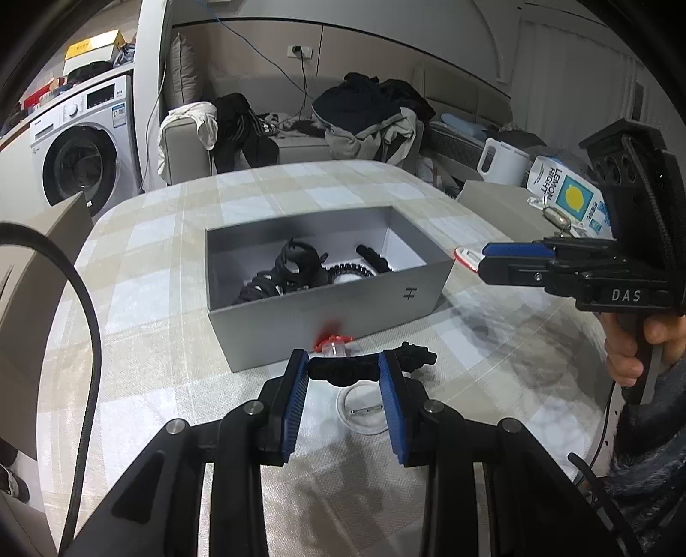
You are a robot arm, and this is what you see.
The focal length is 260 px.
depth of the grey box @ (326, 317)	17.6 centimeters
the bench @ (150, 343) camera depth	17.8 centimeters
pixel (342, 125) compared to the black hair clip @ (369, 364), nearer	the black hair clip @ (369, 364)
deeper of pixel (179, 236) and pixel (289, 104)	pixel (289, 104)
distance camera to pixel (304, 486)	12.5 centimeters
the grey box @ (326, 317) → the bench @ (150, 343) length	15.5 centimeters
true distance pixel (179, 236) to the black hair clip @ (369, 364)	30.4 centimeters
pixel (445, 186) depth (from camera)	168.7 centimeters
